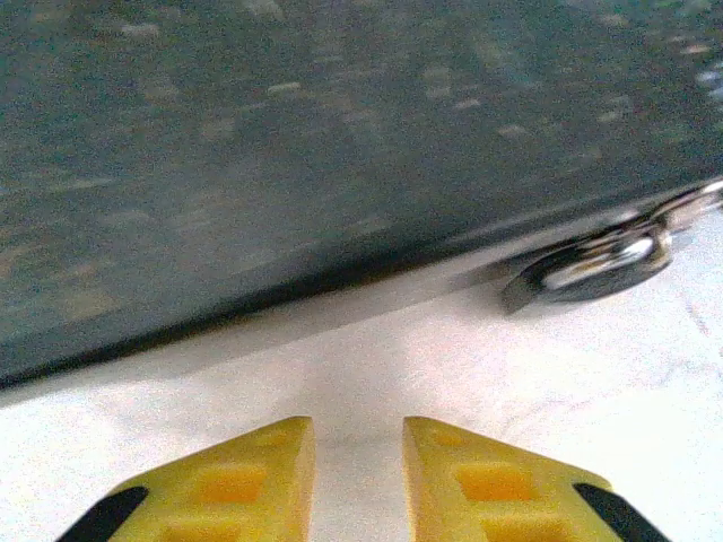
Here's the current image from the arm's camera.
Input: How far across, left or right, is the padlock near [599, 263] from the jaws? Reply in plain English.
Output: My estimate is 0.042 m to the right.
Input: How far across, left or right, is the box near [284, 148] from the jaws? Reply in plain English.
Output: My estimate is 0.009 m to the left.
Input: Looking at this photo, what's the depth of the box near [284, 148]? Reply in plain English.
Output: Around 0.050 m.
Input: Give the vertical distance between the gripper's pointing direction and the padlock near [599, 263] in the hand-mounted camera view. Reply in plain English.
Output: It's 0.040 m up.
